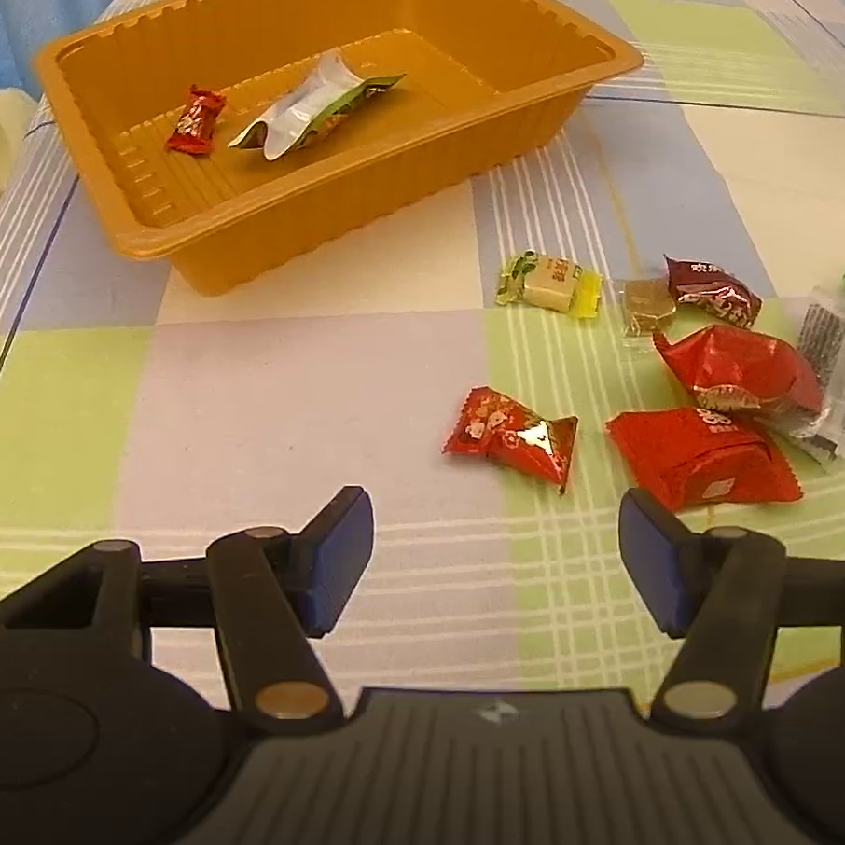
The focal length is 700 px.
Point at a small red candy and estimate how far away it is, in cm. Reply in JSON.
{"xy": [688, 455], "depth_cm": 23.9}
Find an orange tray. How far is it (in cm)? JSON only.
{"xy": [496, 63], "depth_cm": 40.8}
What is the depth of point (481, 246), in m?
0.331
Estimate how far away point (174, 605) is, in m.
0.085
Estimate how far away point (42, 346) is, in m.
0.266
